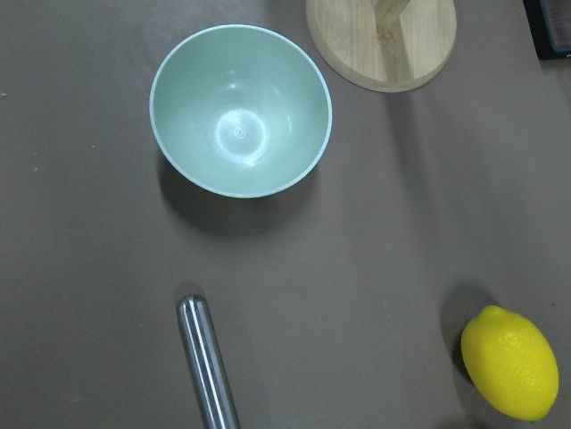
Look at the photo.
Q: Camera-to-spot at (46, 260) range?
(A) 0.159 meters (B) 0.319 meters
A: (B) 0.319 meters
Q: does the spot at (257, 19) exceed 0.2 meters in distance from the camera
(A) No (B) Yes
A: (B) Yes
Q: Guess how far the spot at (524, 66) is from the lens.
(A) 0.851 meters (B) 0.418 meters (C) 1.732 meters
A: (B) 0.418 meters
